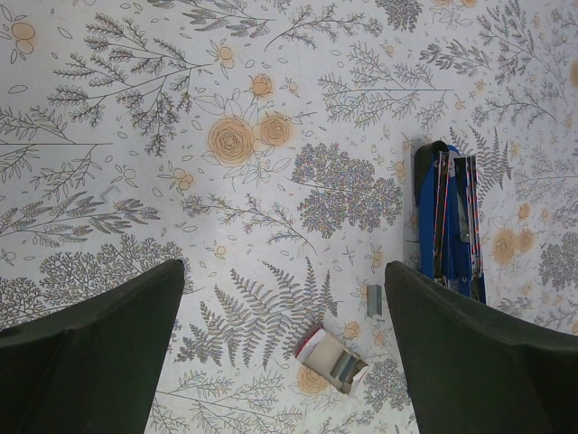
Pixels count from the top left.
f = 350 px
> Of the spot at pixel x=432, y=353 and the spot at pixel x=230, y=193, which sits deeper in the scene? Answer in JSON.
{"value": "spot at pixel x=230, y=193"}
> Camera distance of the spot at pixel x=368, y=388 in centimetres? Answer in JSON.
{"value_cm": 37.4}
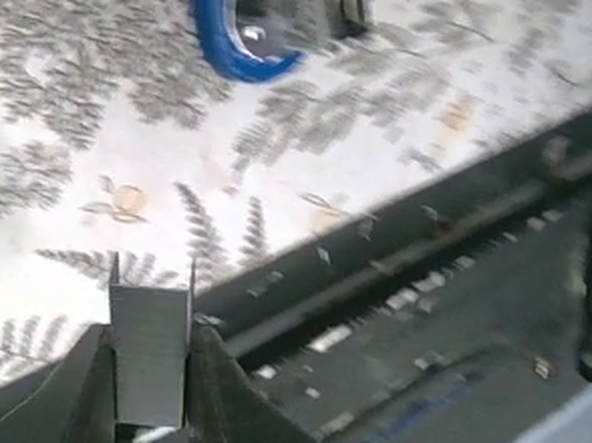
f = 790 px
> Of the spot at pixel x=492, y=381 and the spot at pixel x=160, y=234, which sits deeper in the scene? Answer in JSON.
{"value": "spot at pixel x=492, y=381"}
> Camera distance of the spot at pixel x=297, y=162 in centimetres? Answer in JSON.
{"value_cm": 24.2}
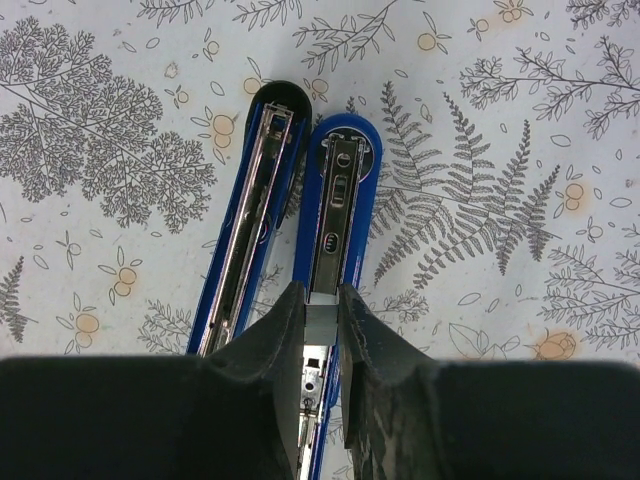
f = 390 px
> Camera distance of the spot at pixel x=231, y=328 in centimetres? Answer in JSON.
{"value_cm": 18.9}
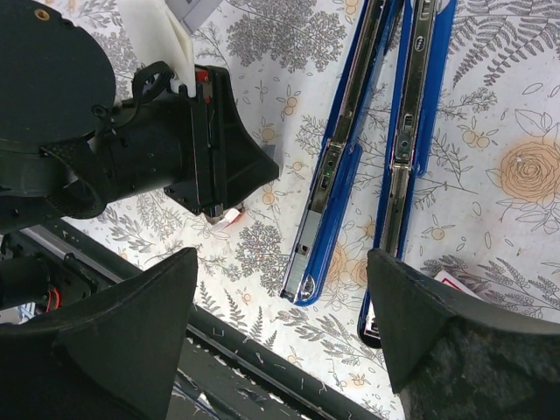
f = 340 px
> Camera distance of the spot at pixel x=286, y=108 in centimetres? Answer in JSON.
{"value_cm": 31.5}
